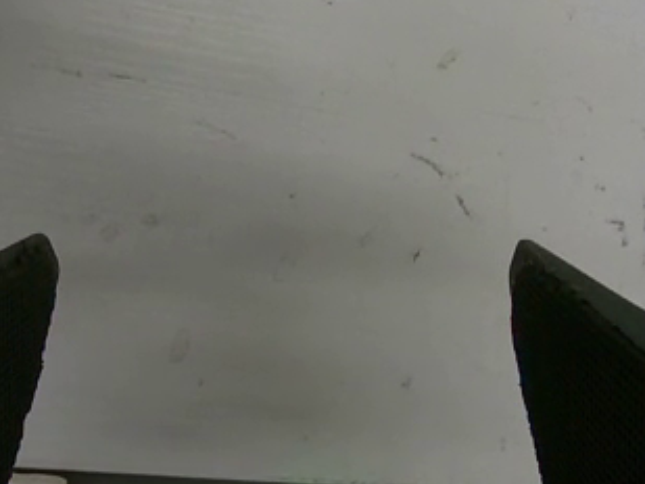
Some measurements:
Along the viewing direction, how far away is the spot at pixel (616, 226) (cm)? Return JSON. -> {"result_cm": 32.7}
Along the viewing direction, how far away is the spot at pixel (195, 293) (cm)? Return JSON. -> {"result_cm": 30.4}
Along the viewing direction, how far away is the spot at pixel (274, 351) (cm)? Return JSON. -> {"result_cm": 31.9}
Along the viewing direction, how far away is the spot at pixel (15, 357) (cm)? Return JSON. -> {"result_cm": 13.1}
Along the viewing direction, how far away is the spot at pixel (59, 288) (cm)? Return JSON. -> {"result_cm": 29.3}
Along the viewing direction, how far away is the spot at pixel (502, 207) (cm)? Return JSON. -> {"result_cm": 31.4}
